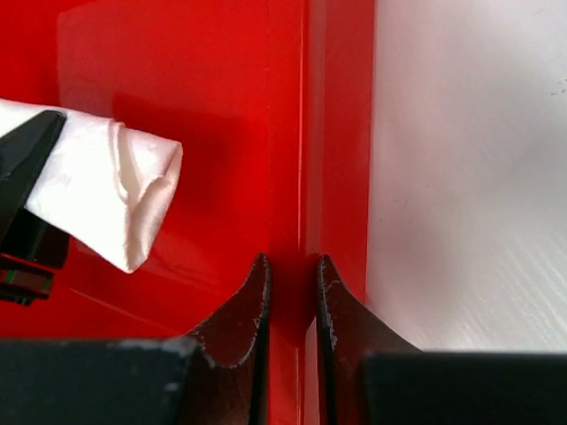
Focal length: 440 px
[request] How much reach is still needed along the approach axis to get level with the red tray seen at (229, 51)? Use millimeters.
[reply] 125
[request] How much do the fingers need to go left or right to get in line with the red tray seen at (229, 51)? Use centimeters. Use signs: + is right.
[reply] -3.6
